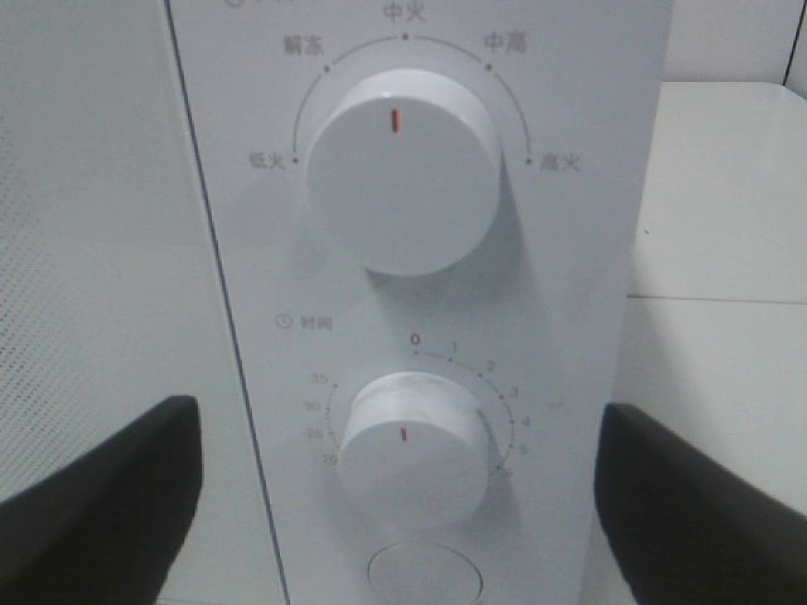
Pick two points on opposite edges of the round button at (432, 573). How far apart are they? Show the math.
Real span ≈ 3.3 cm
Edges: (368, 573), (478, 573)
Apparent span = 478 - 368 = 110 px
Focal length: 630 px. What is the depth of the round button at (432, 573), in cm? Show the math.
Depth = focal length * real span / apparent span = 630 * 3.3 / 110 = 18.9 cm
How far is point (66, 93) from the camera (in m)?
0.129
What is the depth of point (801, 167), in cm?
57.8
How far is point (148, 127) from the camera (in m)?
0.130
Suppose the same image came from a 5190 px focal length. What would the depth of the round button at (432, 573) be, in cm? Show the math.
Depth = focal length * real span / apparent span = 5190 * 3.3 / 110 = 155.7 cm
